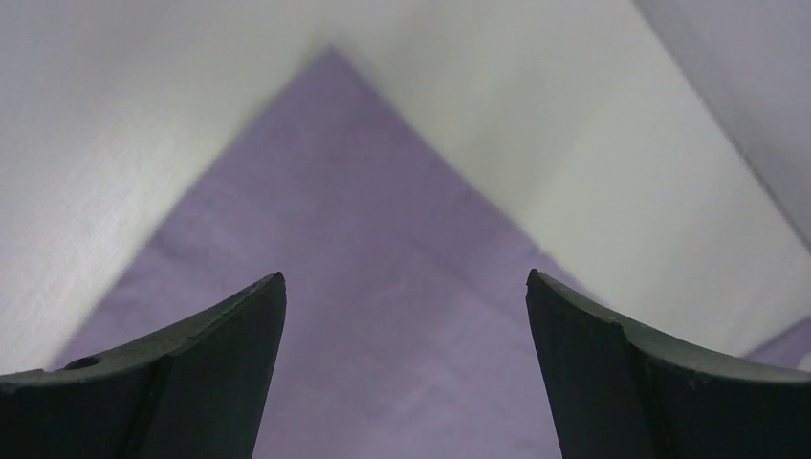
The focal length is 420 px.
* **tool tip to the fabric near (330, 203) along axis:** 79 millimetres
* **fingertip-to-fabric near (330, 203) lateral offset:** 43 millimetres to the left
